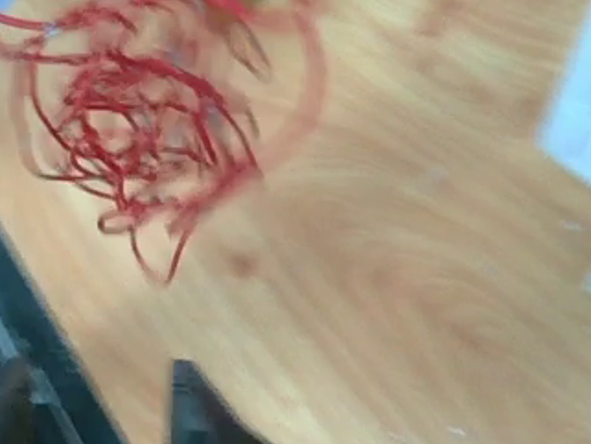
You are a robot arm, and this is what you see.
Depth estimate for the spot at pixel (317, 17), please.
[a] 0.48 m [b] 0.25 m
[a] 0.48 m
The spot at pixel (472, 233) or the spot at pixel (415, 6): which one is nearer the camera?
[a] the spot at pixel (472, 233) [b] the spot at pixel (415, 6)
[a] the spot at pixel (472, 233)
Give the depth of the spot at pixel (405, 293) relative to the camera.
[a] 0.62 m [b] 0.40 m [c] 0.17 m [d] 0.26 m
[b] 0.40 m
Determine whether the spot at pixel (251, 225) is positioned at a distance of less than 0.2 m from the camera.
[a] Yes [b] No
[b] No
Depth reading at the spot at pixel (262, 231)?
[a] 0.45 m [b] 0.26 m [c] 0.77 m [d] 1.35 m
[a] 0.45 m
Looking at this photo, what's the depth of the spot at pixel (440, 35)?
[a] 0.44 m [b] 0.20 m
[a] 0.44 m
